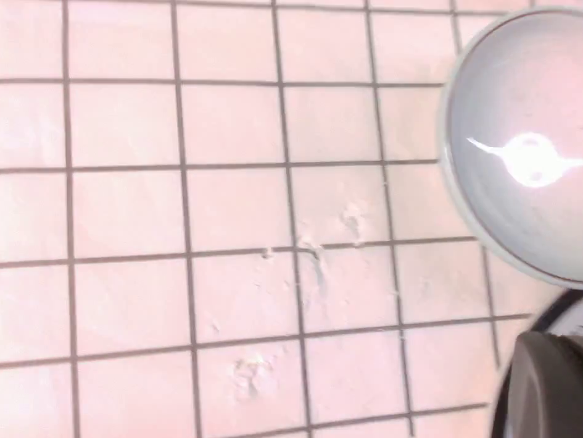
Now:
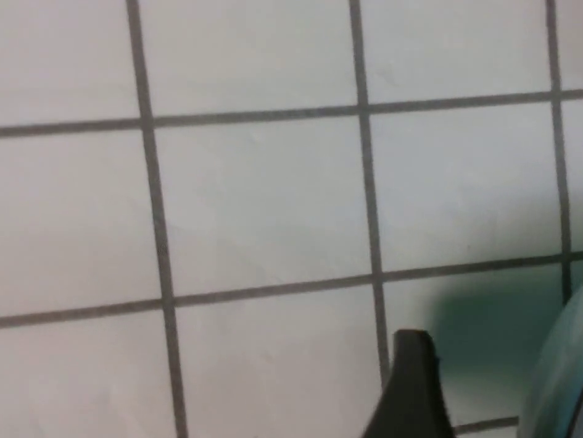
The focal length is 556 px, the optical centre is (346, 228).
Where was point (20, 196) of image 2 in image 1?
[228, 28]
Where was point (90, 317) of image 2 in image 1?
[253, 85]
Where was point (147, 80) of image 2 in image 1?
out of view
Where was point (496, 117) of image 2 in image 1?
[436, 19]
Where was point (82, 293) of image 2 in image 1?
[250, 73]
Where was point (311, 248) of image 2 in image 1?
[351, 67]
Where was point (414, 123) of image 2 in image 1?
[399, 18]
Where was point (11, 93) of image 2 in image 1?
out of view
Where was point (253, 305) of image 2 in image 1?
[324, 90]
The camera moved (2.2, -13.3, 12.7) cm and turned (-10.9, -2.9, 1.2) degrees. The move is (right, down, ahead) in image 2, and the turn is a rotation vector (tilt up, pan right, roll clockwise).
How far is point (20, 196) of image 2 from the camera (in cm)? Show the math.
In image 1: (228, 28)
Lens distortion: small
Without the rotation = (228, 28) rotated by (10.9, 2.9, -1.2) degrees = (242, -97)
Shift in y = -97 - 196 = -293 px
Pixels from centre = -97 - 228 = -325 px
Depth = (focal length × move down - pixels from centre × move ahead) / shift = (556 × (-13.3) - (-325) × 12.7) / (-293) = (-7394.8 - (-4127.5)) / (-293) = -3267.3 / (-293) = 11.2 cm
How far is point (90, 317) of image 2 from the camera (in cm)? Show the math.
In image 1: (253, 85)
Lens distortion: small
Without the rotation = (253, 85) rotated by (10.9, 2.9, -1.2) degrees = (272, -32)
Shift in y = -32 - 317 = -349 px
Pixels from centre = -32 - 228 = -260 px
Depth = (focal length × move down - pixels from centre × move ahead) / shift = (556 × (-13.3) - (-260) × 12.7) / (-349) = (-7394.8 - (-3302)) / (-349) = -4092.8 / (-349) = 11.7 cm
